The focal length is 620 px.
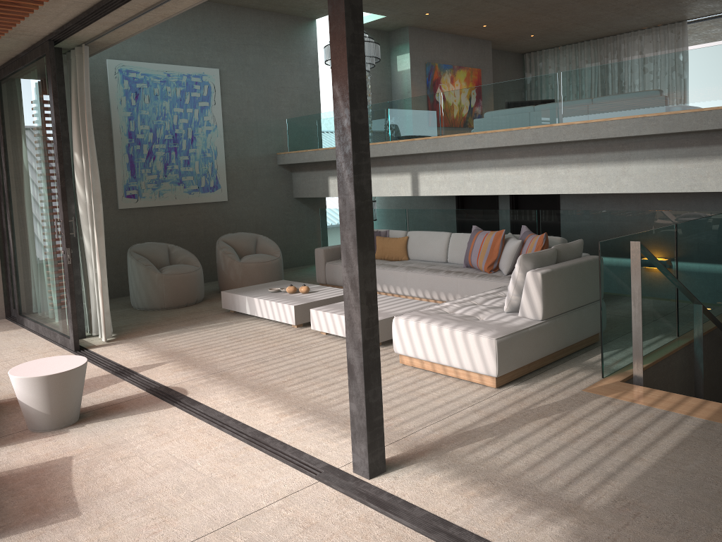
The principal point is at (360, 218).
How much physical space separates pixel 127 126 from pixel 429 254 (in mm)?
4547

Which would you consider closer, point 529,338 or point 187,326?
point 529,338

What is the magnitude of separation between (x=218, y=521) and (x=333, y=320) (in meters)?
3.04

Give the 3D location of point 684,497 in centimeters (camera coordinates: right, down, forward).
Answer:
(147, 126, 283)

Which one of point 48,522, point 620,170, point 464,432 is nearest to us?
point 48,522

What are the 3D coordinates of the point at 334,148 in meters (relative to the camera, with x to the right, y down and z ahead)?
(-0.40, -1.05, 9.35)

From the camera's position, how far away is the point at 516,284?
4.81 metres

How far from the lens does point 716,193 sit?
7.36 m

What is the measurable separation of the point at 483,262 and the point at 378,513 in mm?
4211

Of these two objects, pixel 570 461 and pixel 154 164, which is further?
pixel 154 164

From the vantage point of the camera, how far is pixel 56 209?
601 centimetres

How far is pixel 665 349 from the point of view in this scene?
5.03 metres

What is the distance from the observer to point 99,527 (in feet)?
9.38

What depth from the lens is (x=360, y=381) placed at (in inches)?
123

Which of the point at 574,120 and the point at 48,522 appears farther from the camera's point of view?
the point at 574,120

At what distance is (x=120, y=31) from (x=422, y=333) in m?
3.84

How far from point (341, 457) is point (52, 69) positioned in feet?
14.7

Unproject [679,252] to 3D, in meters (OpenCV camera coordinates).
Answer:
(2.73, 0.29, 5.34)

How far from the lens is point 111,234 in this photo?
8615 millimetres

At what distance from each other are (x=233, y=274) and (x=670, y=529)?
21.5 ft

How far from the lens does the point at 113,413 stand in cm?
430

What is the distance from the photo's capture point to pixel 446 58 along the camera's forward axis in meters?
12.6

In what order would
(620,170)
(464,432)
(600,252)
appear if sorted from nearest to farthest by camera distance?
1. (464,432)
2. (600,252)
3. (620,170)
